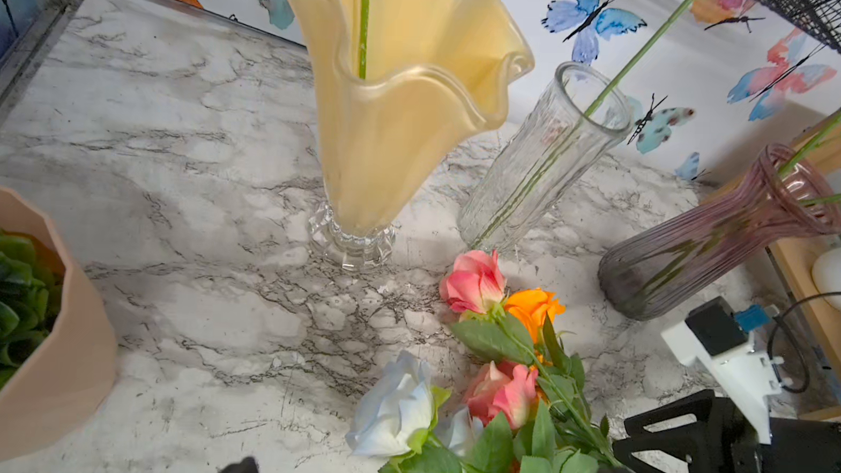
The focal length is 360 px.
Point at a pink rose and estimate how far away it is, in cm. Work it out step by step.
Location: (475, 283)
Opposite edges: (442, 280), (505, 282)
Span in pixels = √((505 − 442)² + (282 − 280)²) = 63 px
Real span ≈ 5.9 cm
Depth = focal length × real span / span in pixels = 360 × 5.9 / 63 = 33.7 cm
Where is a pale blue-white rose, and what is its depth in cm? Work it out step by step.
Location: (396, 407)
Opposite edges: (367, 392), (423, 433)
Span in pixels = √((423 − 367)² + (433 − 392)²) = 69 px
Real span ≈ 4.5 cm
Depth = focal length × real span / span in pixels = 360 × 4.5 / 69 = 23.5 cm
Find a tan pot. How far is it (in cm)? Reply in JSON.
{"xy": [53, 393], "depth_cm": 19.7}
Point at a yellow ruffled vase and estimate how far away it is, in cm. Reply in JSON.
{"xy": [446, 45], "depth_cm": 25.1}
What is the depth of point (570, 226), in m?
0.51
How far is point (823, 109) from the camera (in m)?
0.60
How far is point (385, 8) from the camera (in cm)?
24.3
